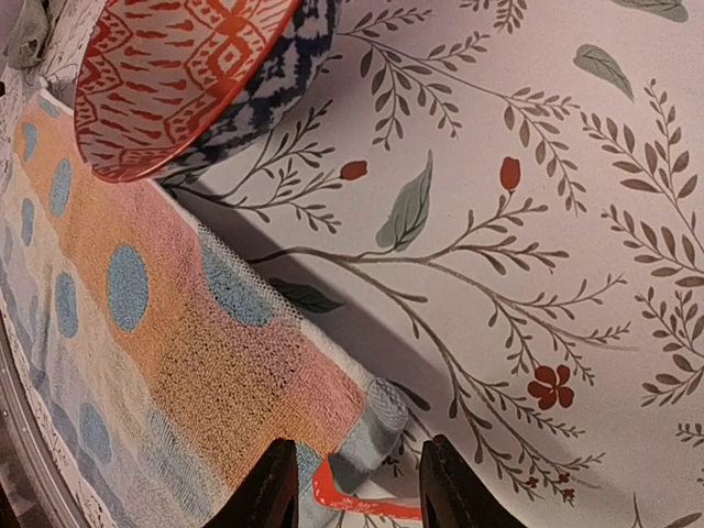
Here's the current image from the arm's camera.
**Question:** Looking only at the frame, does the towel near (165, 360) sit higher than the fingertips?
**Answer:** yes

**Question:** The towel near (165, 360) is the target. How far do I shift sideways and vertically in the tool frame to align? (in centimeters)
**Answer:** left 9.2 cm, then down 2.4 cm

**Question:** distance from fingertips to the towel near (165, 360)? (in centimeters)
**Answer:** 11.5 cm

